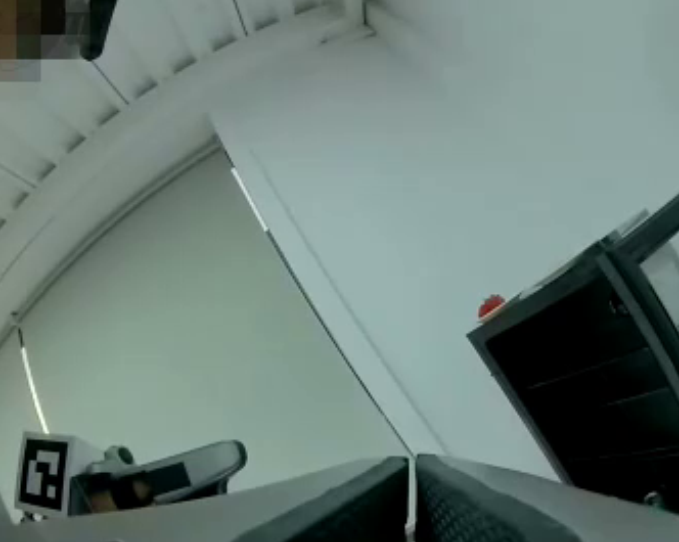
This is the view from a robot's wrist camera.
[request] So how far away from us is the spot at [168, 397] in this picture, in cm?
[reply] About 133.7 centimetres
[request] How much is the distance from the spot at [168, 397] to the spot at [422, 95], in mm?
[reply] About 1836 millimetres
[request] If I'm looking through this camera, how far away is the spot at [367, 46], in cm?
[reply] About 155.7 centimetres
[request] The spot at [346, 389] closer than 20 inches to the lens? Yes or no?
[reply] No
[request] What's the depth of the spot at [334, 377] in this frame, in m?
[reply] About 1.232 metres
